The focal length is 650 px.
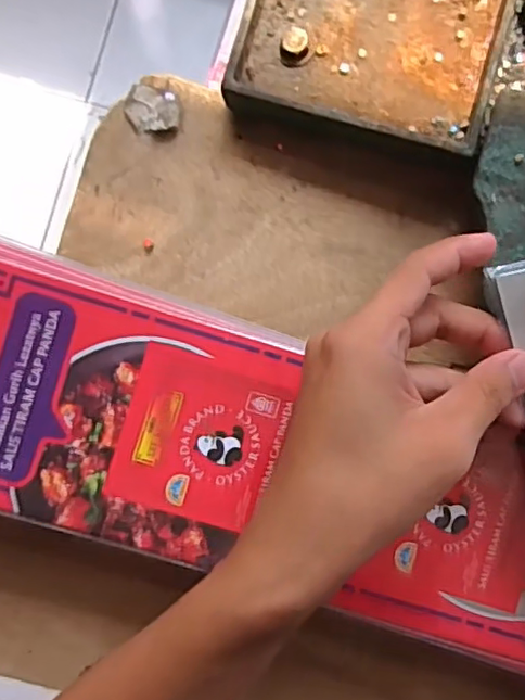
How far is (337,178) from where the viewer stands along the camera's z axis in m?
0.35

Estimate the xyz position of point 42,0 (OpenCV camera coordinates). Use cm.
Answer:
(-37.1, -61.2, 125.0)

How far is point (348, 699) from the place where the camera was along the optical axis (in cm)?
34.5

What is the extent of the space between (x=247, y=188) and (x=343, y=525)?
0.20 meters

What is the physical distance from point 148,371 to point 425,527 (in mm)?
147

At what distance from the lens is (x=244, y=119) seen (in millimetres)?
357

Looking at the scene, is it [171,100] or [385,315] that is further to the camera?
[171,100]

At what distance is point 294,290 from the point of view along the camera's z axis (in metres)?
0.35

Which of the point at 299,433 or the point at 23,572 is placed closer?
the point at 299,433

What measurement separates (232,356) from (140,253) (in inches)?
3.58

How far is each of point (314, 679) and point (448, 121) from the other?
30.3 centimetres

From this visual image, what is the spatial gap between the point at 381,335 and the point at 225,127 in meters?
0.18

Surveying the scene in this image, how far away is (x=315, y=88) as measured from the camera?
1.124 ft

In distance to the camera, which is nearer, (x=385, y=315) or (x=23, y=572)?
(x=385, y=315)

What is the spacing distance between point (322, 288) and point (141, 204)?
0.341 ft

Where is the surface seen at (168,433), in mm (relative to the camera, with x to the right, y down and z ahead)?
(-41, 39, 311)

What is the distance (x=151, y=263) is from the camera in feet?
1.18

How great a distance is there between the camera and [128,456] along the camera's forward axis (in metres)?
0.31

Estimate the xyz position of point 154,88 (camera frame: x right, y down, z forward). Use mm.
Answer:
(-53, -137, 362)

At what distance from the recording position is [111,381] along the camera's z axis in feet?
1.03

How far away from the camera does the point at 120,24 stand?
1.22m
